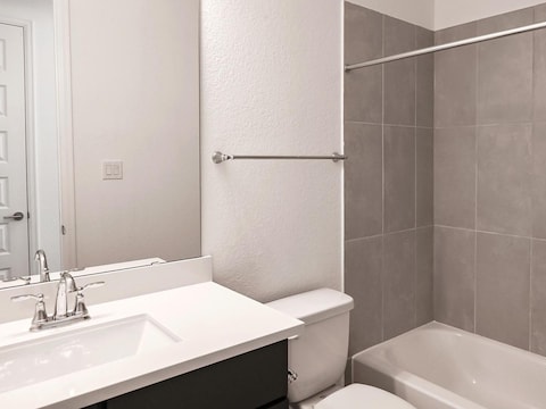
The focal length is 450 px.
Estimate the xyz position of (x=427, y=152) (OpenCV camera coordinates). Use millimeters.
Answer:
(845, -284, 2431)

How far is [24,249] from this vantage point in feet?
4.39

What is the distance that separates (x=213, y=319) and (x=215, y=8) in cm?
108

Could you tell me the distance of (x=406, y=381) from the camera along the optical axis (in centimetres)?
182

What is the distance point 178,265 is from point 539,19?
1.95 meters

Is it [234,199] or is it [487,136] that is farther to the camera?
[487,136]

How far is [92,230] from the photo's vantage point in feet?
4.72

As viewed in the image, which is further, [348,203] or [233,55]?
[348,203]

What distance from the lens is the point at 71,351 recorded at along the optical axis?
47.4 inches

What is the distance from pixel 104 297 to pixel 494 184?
1849 mm

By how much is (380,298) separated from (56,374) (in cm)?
153

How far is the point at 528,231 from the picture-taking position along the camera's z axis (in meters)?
2.11

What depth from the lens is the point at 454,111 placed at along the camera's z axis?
7.76 feet

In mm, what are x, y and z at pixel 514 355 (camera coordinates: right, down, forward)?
(1174, 732, 2123)

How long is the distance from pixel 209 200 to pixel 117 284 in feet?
1.38

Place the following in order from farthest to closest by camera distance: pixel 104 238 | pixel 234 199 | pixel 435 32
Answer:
pixel 435 32
pixel 234 199
pixel 104 238

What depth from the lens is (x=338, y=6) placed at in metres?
2.00

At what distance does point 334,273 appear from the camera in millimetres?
2078

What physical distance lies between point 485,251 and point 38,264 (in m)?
2.00

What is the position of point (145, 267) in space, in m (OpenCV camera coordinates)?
(-0.42, 0.21, 1.54)

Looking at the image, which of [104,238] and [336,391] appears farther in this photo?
[336,391]

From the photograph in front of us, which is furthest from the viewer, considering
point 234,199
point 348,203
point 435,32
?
point 435,32

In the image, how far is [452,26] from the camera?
2373 mm
